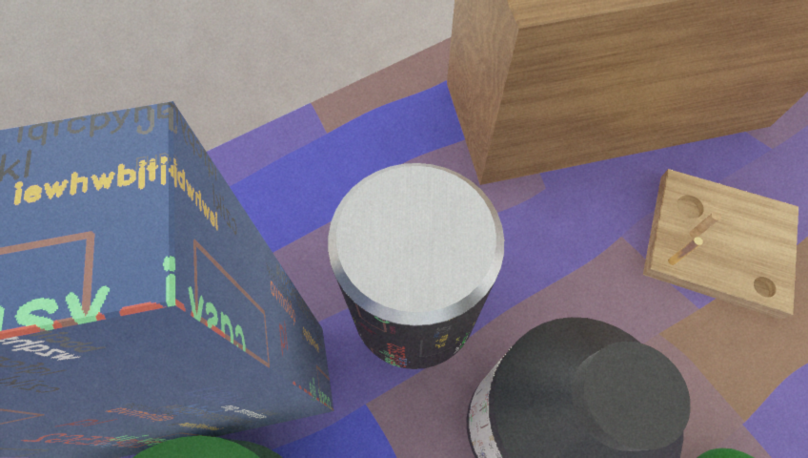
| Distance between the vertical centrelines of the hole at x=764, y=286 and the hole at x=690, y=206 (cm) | 6 centimeters |
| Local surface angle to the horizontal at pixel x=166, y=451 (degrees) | 0° |
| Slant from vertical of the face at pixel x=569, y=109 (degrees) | 0° |
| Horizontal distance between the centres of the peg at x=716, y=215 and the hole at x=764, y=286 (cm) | 5 centimeters |
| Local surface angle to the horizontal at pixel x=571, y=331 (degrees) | 54° |
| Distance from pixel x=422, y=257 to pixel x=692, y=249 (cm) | 17 centimeters |
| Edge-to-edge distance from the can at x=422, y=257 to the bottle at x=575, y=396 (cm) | 2 centimeters |
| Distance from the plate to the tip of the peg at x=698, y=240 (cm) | 3 centimeters |
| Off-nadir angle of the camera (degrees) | 25° |
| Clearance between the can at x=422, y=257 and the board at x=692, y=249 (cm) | 11 centimeters |
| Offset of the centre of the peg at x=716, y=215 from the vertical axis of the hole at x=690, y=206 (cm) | 2 centimeters |
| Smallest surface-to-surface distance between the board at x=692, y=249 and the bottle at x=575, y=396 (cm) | 9 centimeters |
